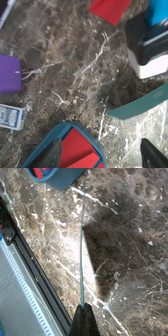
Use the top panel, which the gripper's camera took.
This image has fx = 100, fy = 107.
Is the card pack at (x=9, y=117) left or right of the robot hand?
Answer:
Looks like left.
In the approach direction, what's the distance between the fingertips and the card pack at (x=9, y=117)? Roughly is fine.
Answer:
Around 7 in to go.
